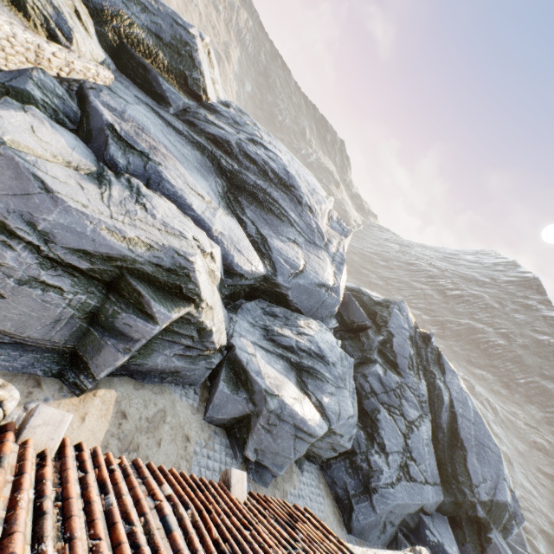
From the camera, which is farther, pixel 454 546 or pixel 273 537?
pixel 454 546

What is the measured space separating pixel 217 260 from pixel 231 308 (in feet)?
11.6

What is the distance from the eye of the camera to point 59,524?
208cm

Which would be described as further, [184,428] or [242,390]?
[242,390]

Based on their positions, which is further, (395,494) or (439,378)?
(439,378)

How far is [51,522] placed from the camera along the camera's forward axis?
2.03m

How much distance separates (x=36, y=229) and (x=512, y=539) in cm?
3085

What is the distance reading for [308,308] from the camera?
13672mm

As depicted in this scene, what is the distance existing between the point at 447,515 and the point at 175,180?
19766 mm

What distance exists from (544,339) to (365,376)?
89.9 meters

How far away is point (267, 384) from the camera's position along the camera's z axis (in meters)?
9.12

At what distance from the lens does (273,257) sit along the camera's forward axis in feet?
40.7

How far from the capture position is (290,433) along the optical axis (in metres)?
9.05

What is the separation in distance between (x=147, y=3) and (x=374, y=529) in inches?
1015

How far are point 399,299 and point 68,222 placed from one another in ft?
275

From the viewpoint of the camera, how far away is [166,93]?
13711mm

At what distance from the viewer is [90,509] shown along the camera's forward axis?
233 centimetres

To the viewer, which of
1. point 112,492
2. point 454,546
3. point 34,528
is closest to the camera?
point 34,528

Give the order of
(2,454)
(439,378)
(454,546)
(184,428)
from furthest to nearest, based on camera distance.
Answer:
(439,378) > (454,546) > (184,428) > (2,454)

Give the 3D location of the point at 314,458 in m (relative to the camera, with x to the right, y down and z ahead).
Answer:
(1.64, 7.90, 12.06)

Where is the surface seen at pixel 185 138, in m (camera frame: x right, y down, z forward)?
(-4.41, -6.67, 13.38)

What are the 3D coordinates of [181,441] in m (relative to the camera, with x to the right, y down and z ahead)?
(-2.65, 4.55, 7.68)

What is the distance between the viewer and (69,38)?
9414 millimetres
